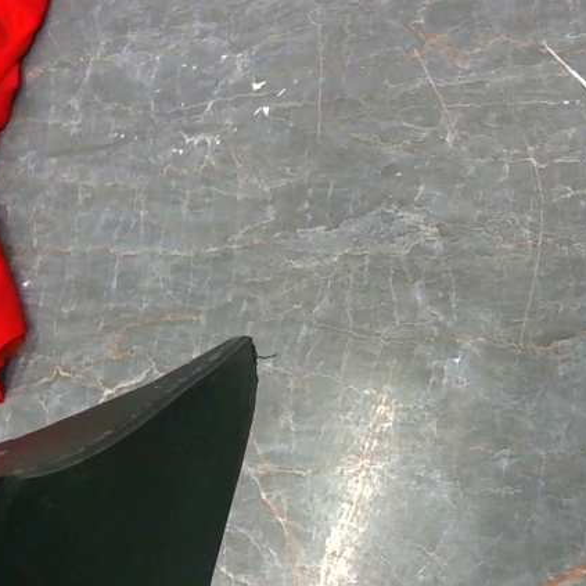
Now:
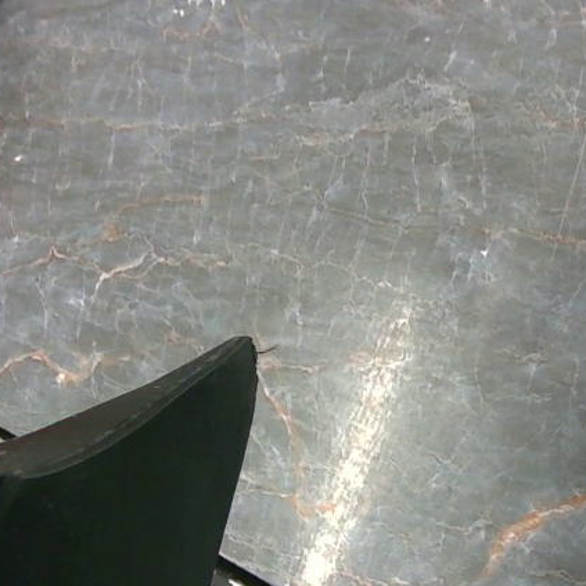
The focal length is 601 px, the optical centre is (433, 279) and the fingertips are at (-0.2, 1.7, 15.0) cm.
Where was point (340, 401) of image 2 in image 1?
[332, 502]
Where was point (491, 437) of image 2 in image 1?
[471, 528]
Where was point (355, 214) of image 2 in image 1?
[340, 328]
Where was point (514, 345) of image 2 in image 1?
[487, 443]
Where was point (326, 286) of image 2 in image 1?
[316, 394]
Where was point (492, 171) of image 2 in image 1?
[460, 287]
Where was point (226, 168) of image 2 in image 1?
[222, 289]
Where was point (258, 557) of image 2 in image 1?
out of view
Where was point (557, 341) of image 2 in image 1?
[525, 437]
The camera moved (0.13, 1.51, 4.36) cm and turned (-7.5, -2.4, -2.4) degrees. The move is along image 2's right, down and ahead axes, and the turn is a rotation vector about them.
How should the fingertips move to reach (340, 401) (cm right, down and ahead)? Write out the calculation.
Match in image 1: (332, 502)
Lens distortion: small
Corrected for the turn = (332, 502) rotated by (7.5, 2.4, 2.4) degrees = (354, 411)
Parallax in x = 354 - 340 = 14 px
Pixels from centre = 354 - 433 = -79 px
Depth = (focal length * move right - pixels from centre * move ahead) / parallax = (601 * 0.13 - (-79) * 4.36) / 14 = (78.13 - (-344.44)) / 14 = 422.57 / 14 = 30.2 cm
Right of the camera = (x - centre x) * depth / focal length = (340 - 433) * 30.2 / 601 = -4.7 cm
Down from the camera = (y - centre y) * depth / focal length = (401 - 279) * 30.2 / 601 = 6.1 cm
From the fingertips = (right, down, depth) - fingertips = (-4.7, 6.1, 30.2) - (-0.2, 1.7, 15.0) = (-4.5, 4.4, 15.2) cm
Would closing now pinch that exact spot? no
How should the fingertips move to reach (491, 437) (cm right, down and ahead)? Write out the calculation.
Match in image 1: (471, 528)
Lens distortion: small
Corrected for the turn = (471, 528) rotated by (7.5, 2.4, 2.4) degrees = (486, 443)
Parallax in y = 443 - 437 = 6 px, too small to triangulate
Depth by eye ≈ 28.2 cm
Right of the camera = (x - centre x) * depth / focal length = (491 - 433) * 28.2 / 601 = 2.7 cm
Down from the camera = (y - centre y) * depth / focal length = (437 - 279) * 28.2 / 601 = 7.4 cm
From the fingertips = (right, down, depth) - fingertips = (2.7, 7.4, 28.2) - (-0.2, 1.7, 15.0) = (2.9, 5.7, 13.2) cm
Would closing now pinch that exact spot? no
